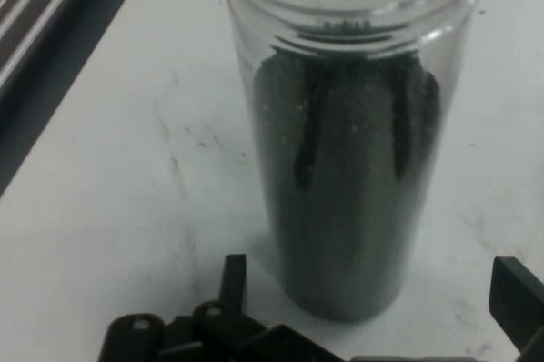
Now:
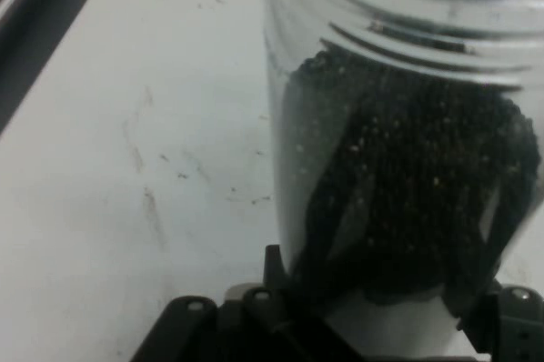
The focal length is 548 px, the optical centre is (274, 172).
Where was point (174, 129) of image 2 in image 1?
[196, 106]
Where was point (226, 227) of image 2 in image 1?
[237, 186]
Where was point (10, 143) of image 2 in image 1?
[63, 119]
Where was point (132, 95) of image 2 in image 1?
[161, 79]
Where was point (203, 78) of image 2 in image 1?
[221, 63]
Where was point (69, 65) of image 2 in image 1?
[110, 54]
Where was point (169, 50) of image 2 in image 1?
[193, 40]
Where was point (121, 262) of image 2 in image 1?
[151, 212]
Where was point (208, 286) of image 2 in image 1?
[221, 231]
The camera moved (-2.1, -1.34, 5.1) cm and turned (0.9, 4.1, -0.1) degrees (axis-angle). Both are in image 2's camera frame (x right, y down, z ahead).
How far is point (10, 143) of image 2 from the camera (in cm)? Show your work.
Same point in image 1: (63, 119)
Lens distortion: small
Corrected for the turn = (63, 119) rotated by (-0.9, -4.1, 0.1) degrees = (17, 126)
Disparity in y = 126 - 143 = -17 px
Pixels from centre = 126 - 172 = -46 px
Depth = (focal length × move down - pixels from centre × move ahead) / disparity = (548 × (-1.34) - (-46) × 5.1) / (-17) = (-734.32 - (-234.6)) / (-17) = -499.72 / (-17) = 29.4 cm
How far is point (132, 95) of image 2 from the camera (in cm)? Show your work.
Same point in image 1: (161, 79)
Lens distortion: small
Corrected for the turn = (161, 79) rotated by (-0.9, -4.1, 0.1) degrees = (120, 86)
Disparity in x = 120 - 132 = -12 px
Pixels from centre = 120 - 274 = -154 px
Depth = (focal length × move right - pixels from centre × move ahead) / disparity = (548 × (-2.1) - (-154) × 5.1) / (-12) = (-1150.8 - (-785.4)) / (-12) = -365.4 / (-12) = 30.4 cm
